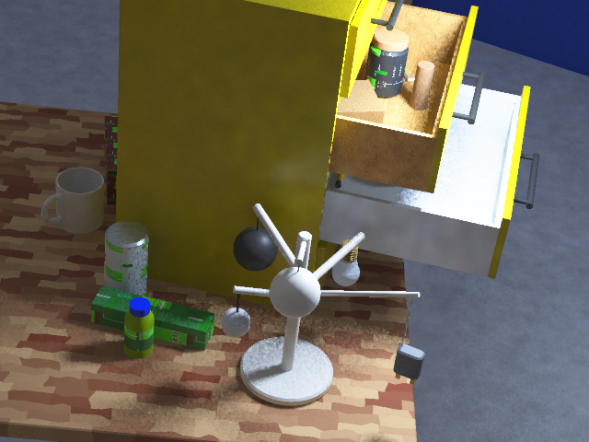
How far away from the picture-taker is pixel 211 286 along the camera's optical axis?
6.285 ft

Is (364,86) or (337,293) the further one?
(364,86)

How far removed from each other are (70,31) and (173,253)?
2797 millimetres

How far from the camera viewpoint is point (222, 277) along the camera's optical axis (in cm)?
189.9

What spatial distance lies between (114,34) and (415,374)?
3.123 meters

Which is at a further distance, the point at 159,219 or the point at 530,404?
the point at 530,404

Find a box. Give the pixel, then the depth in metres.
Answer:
(165, 314), 1.811 metres

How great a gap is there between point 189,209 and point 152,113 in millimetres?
169

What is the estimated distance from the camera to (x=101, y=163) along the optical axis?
218.3 cm

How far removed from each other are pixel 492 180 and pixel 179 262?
1.781ft

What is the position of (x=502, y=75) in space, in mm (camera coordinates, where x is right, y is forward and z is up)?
(793, 4580, 557)

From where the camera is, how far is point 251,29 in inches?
64.45

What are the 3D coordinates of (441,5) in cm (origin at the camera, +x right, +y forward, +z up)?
(58.7, 479.2, 86.3)

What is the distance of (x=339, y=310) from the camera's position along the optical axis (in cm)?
191.9

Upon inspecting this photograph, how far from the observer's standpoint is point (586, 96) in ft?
14.810

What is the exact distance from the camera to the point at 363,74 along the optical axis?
78.78 inches

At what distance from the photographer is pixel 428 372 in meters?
3.200
